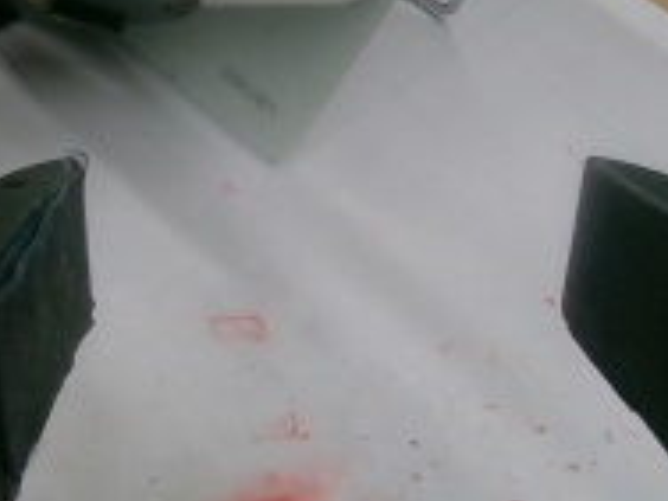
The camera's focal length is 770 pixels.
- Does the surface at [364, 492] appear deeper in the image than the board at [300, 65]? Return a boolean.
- False
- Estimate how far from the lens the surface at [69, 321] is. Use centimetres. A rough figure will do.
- Approx. 9cm
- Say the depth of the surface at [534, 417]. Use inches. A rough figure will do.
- Approx. 8in
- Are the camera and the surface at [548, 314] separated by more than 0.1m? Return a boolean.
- True
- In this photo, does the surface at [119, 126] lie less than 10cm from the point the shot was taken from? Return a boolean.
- False
